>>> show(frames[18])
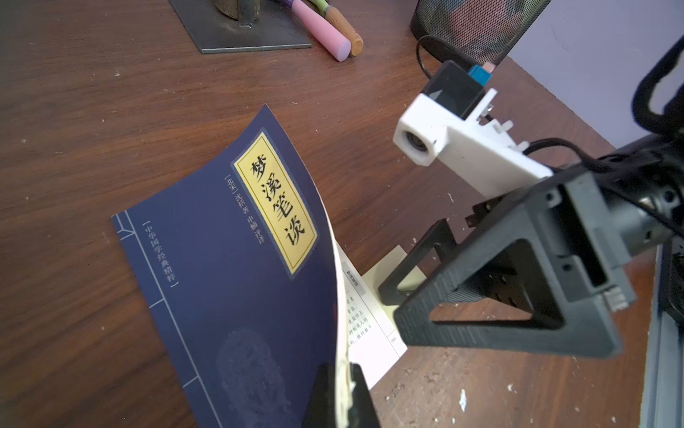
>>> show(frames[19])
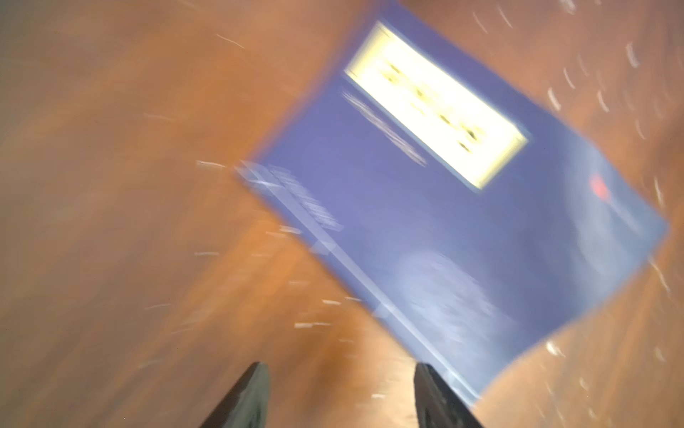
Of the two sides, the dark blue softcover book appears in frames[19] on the right.
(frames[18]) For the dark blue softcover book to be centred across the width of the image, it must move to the right.
